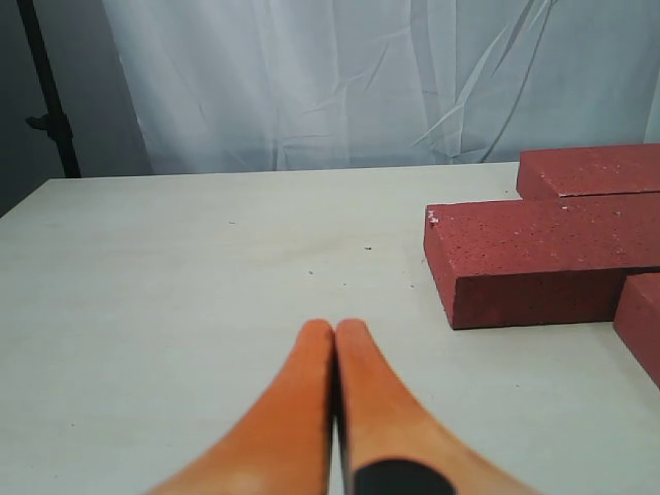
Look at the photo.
### Determine whether the propped dark-red paver at (549,262) is positioned to the right of the gripper in the frame.
Yes

### Distance from the jaw tips to the brick at (637,311) along the approach axis? Reply in plain English.
The brick at (637,311): 217 millimeters.

### does the tool need to go right to center on the brick at (637,311)
Yes

